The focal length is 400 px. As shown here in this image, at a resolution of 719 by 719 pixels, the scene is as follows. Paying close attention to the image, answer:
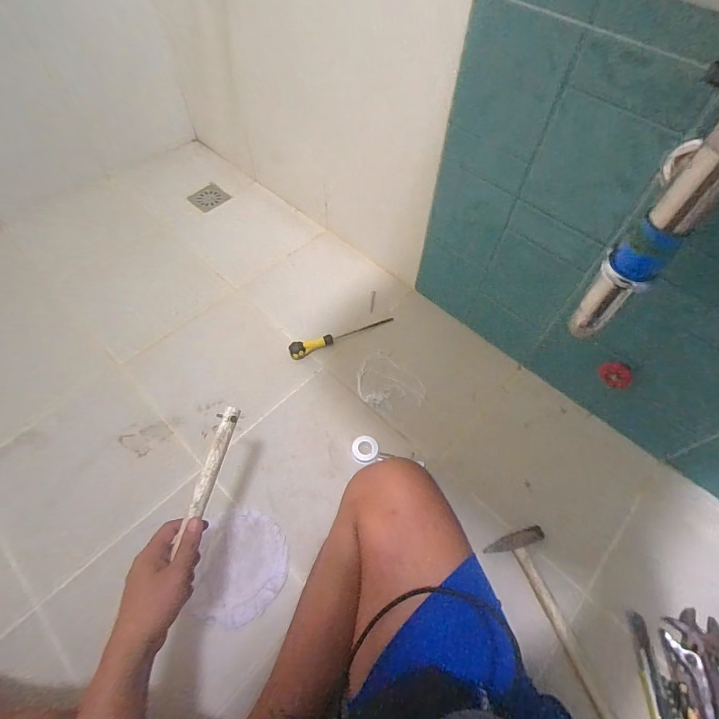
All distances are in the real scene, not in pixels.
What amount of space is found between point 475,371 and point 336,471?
1.205 ft

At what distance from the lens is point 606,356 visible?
2.462 ft

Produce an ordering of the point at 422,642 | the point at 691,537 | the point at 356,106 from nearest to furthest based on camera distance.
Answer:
1. the point at 422,642
2. the point at 691,537
3. the point at 356,106

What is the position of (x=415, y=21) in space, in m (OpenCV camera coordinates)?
(0.115, -0.693, 0.829)

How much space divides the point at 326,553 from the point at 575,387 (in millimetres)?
591

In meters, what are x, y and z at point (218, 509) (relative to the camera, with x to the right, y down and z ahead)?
(-0.246, 0.261, 0.707)

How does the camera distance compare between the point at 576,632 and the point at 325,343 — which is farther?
the point at 325,343

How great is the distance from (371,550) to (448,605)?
0.114m

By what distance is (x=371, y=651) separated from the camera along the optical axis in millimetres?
491

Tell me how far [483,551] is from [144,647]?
1.677 ft

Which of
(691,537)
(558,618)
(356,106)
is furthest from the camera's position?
(356,106)

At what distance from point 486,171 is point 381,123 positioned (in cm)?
41.1

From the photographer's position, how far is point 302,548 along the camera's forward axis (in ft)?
2.262

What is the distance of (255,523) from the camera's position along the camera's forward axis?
27.58 inches

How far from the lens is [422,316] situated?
0.950m

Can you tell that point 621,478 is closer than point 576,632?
No

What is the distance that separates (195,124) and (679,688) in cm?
171.7

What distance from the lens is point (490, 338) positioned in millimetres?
919

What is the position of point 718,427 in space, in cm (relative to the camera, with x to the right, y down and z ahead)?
(60.9, 11.6, 68.7)

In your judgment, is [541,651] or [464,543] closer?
[464,543]

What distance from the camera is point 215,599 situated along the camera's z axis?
635 millimetres

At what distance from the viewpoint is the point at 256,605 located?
2.107 ft

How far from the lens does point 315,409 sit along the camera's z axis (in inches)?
32.82
